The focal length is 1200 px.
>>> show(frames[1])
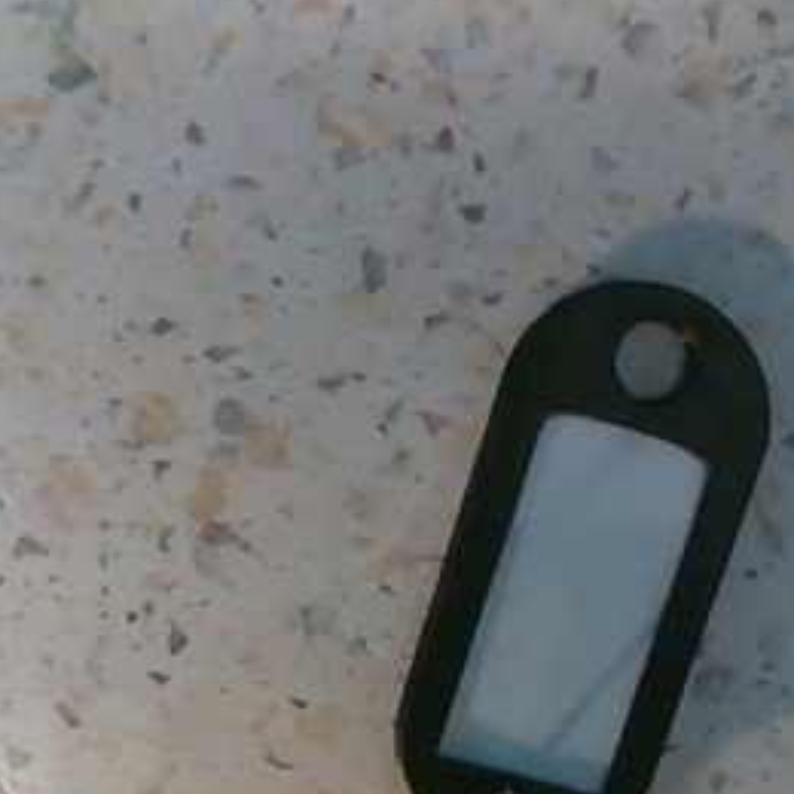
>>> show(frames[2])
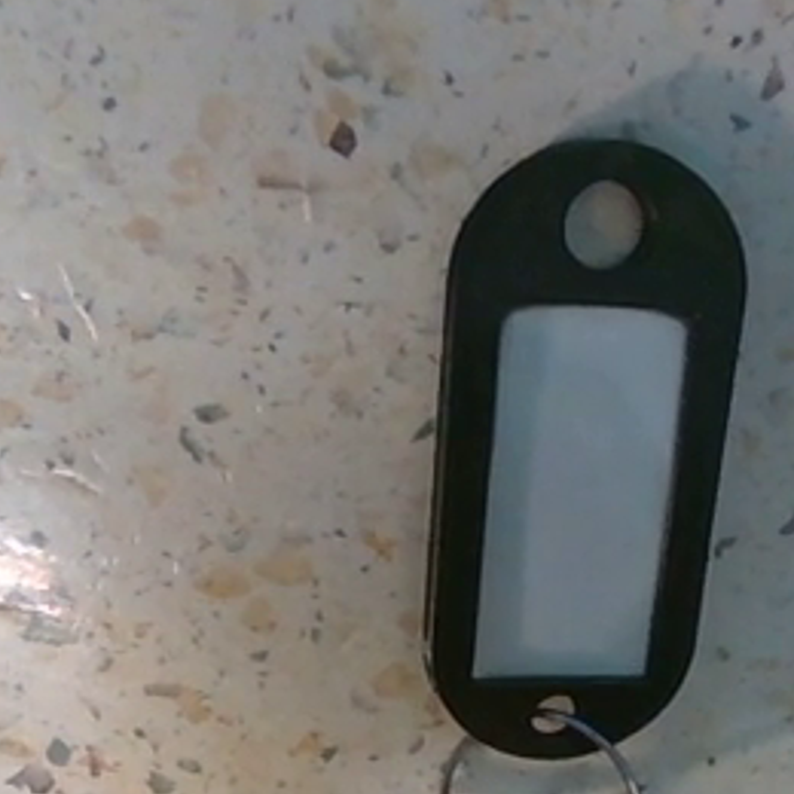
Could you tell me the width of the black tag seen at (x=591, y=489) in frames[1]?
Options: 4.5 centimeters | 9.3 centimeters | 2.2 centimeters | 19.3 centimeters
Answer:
2.2 centimeters
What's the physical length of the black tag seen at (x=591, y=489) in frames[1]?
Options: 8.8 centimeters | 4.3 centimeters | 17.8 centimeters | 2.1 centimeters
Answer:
4.3 centimeters
